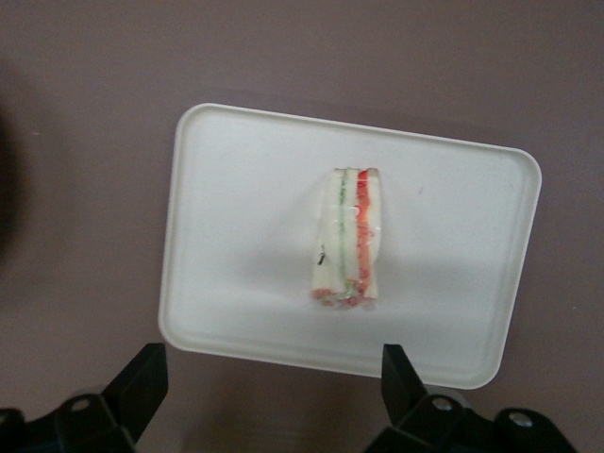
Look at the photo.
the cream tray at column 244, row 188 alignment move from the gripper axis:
49mm to the left, 60mm up
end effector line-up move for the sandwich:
61mm to the right, 8mm up
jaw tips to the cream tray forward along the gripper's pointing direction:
234mm
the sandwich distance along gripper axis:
231mm
